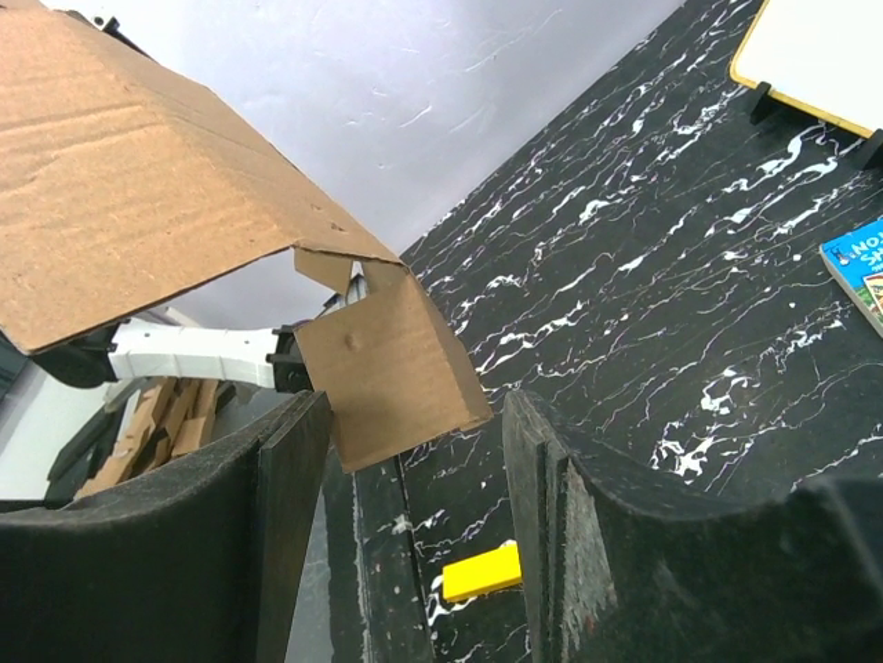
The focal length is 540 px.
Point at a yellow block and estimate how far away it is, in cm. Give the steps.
Position in the image: (489, 572)
Endpoints: (475, 557), (486, 591)
Span in the image = sqrt((486 - 475)^2 + (591 - 557)^2) = 36 px
Physical span: about 2.9 cm
Distance from the camera = focal length * physical span / span in the image = 540 * 2.9 / 36 = 43.5 cm
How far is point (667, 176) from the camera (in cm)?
61.2
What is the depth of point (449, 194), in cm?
91.7
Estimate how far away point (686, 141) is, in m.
0.62
